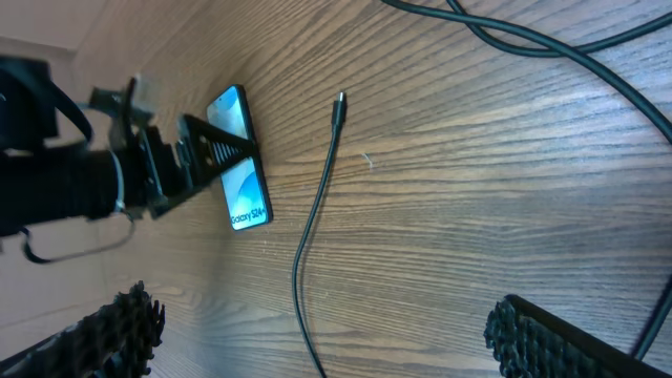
The camera's distance to the point at [605, 56] comes out to 0.17 m.
As for the point at [276, 215] and the point at [427, 236], the farther away is the point at [276, 215].
Of the point at [281, 72] and the point at [637, 156], nearest the camera position is the point at [637, 156].
Along the camera's viewing axis, the point at [408, 32] is 0.24 m out.
In camera coordinates, the point at [24, 153] has a depth of 0.24 m.
The Euclidean distance from the point at [605, 56] to the point at [637, 156] measures 0.05 m.
From the point at [276, 215] to the point at [281, 72] it is 0.14 m.
